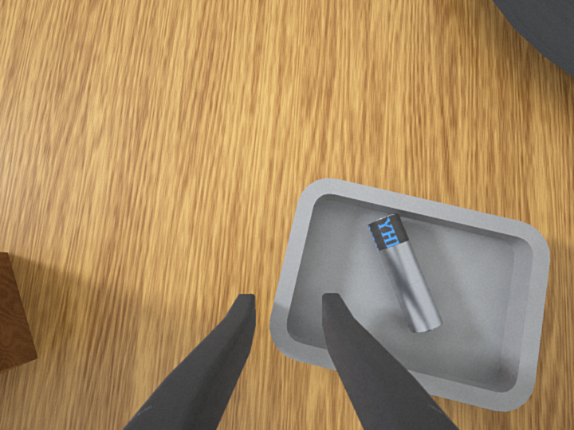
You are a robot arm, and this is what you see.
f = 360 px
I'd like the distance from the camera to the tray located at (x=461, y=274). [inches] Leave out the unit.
6.5

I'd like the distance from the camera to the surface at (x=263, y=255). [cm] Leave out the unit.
17.1

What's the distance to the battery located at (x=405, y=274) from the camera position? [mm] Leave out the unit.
152

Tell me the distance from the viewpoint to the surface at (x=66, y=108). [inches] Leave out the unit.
7.2

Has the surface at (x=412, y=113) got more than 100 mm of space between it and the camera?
Yes

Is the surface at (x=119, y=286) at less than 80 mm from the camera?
No

